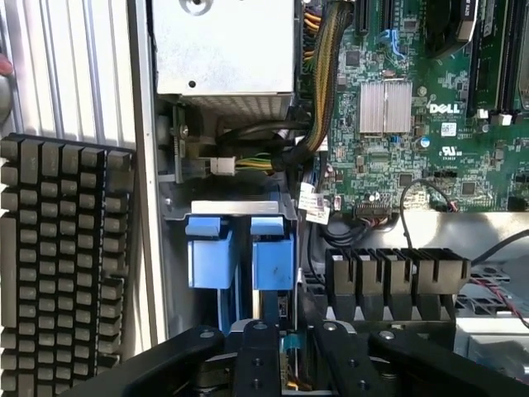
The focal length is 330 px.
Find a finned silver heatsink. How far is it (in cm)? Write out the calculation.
Location: (384, 107)
Opposite edges: (359, 108), (411, 108)
Apparent size = 411 - 359 = 52 px
Actual size ≈ 4.4 cm
Distance from the camera = focal length × actual size / apparent size = 330 × 4.4 / 52 = 27.9 cm
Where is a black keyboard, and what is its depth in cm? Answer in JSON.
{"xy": [64, 222], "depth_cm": 30.0}
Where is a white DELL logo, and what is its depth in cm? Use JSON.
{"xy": [445, 109], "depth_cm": 28.6}
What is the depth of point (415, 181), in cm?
29.1
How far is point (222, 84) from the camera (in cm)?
14.7
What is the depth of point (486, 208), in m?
0.300
